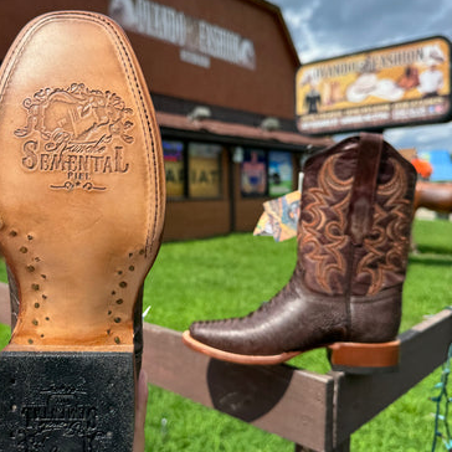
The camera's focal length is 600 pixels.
What's the camera's distance to the brown ostrich print boot located at column 70, row 257? -> 35.4 centimeters or so.
At what distance from the camera does the embossed logo on sole located at column 76, row 135 appear? -> Its depth is about 34.5 centimeters.
Estimate the embossed logo on sole located at column 76, row 135's real width, not how big it looks in the image. -> 6.6 centimeters, roughly.
What's the distance from my viewpoint to the boot heel located at column 61, row 430? -> 31.6 centimeters, roughly.
What distance separates the embossed logo on sole located at column 76, row 135 from the brown ostrich print boot located at column 70, row 257? -> Close to 7.2 centimeters.
